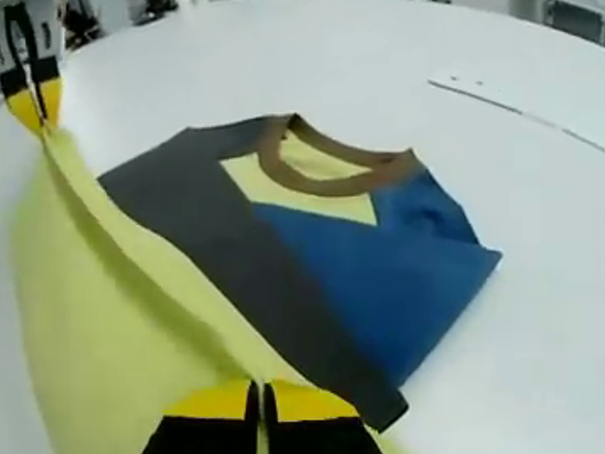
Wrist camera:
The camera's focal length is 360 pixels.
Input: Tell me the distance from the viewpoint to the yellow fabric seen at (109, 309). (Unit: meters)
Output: 0.172
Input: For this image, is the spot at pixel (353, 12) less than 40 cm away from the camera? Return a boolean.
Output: false
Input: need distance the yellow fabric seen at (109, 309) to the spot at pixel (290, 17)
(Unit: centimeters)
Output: 82.3
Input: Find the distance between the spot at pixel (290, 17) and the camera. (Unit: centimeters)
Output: 77.2
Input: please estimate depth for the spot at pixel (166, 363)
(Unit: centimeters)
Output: 15.0
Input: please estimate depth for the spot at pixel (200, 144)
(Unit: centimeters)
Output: 33.2
